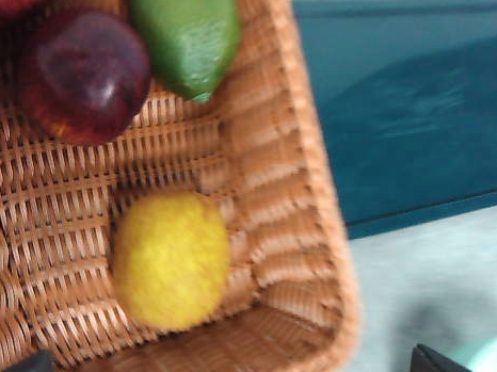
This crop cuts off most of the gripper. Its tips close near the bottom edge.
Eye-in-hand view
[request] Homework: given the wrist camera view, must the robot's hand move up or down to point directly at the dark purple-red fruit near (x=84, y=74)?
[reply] up
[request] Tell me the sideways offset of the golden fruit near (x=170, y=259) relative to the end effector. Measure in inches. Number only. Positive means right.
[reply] -1.2
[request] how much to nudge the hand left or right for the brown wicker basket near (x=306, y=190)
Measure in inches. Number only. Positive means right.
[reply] 1.5
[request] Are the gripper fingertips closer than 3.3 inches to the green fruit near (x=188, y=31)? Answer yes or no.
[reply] No.
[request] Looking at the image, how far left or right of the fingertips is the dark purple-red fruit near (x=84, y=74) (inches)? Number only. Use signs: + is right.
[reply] -2.6
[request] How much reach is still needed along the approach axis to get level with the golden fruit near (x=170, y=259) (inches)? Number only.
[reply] 4.3
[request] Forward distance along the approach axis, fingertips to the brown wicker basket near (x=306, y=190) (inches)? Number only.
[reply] 5.6
